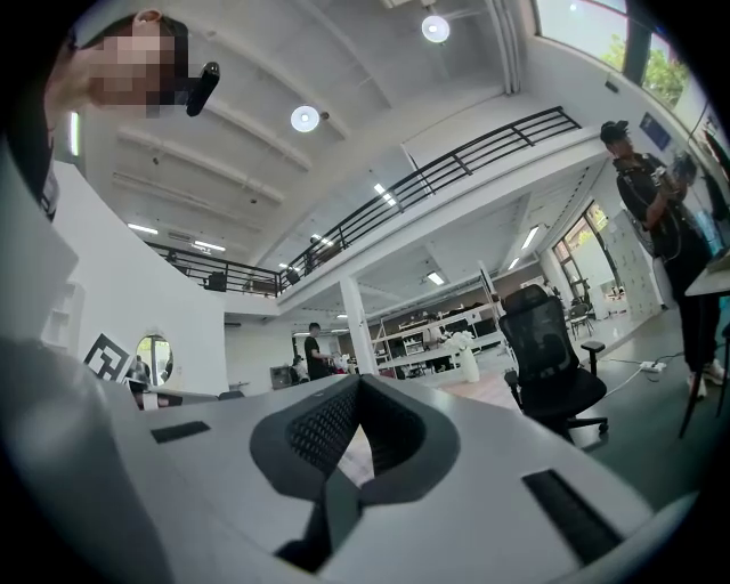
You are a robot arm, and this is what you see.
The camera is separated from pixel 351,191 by 525cm.
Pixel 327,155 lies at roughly 418cm from the camera.
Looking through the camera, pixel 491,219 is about 256cm away.
